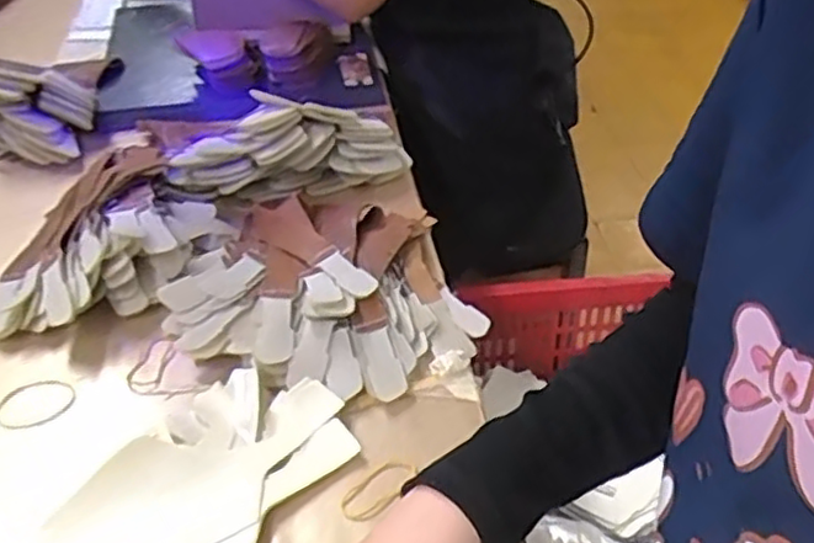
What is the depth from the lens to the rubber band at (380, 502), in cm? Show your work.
Opposite edges: (345, 517), (409, 463)
Physical span parallel to the image plane ≈ 5.3 cm
Apparent span = √((409 - 345)² + (517 - 463)²) = 84 px
Focal length ≈ 790 px
Depth = focal length · physical span / apparent span = 790 · 5.3 / 84 = 49.8 cm
